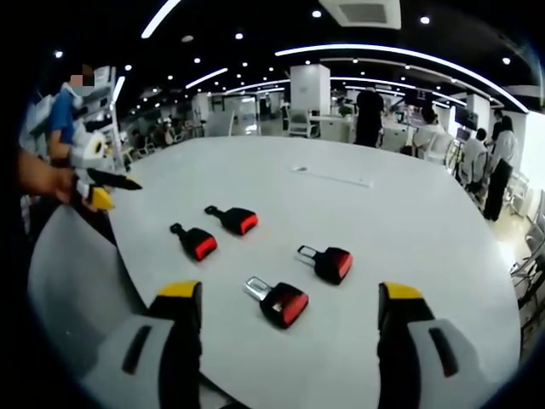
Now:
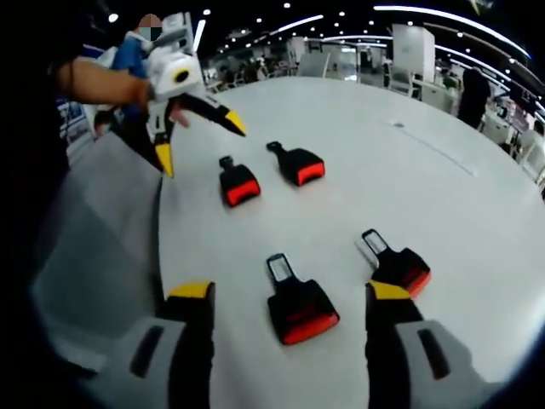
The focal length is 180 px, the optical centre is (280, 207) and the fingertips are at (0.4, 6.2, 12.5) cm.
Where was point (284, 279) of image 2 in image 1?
[262, 288]
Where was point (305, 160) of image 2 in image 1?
[241, 215]
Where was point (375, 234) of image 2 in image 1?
[306, 247]
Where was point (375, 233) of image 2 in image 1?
[306, 247]
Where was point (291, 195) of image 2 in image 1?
[239, 242]
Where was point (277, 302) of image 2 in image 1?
[265, 300]
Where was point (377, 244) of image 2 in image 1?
[309, 252]
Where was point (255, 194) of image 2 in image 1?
[214, 247]
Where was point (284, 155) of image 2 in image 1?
[223, 215]
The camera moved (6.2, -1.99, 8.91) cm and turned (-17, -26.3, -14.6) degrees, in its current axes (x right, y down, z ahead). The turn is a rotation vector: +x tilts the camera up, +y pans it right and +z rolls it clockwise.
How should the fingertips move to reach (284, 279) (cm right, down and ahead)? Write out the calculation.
Match in image 1: (262, 288)
Lens distortion: too large to triangulate
Estimated depth ≈ 15.6 cm
Right of the camera ≈ 0.4 cm
Down from the camera ≈ 6.7 cm
From the fingertips = (right, down, depth) - fingertips = (0.4, 6.7, 15.6) - (0.4, 6.2, 12.5) = (0.0, 0.5, 3.1) cm
Between the fingers? no
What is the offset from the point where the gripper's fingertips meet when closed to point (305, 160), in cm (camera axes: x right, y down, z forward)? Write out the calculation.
Match in image 1: (241, 215)
Lens distortion: small
Corrected for the turn = (241, 215) rotated by (17, 26.3, 14.6) degrees = (331, 160)
Disparity in x = 331 - 305 = 26 px
Pixels from centre = 331 - 280 = 51 px
Depth = (focal length * move right - pixels from centre * move ahead) / disparity = (180 * 6.2 - 51 * 8.91) / 26 = (1116 - 454.41) / 26 = 661.59 / 26 = 25.4 cm
Right of the camera ≈ 3.7 cm
Down from the camera ≈ -6.7 cm
From the fingertips = (right, down, depth) - fingertips = (3.7, -6.7, 25.4) - (0.4, 6.2, 12.5) = (3.3, -12.9, 12.9) cm
Between the fingers? no
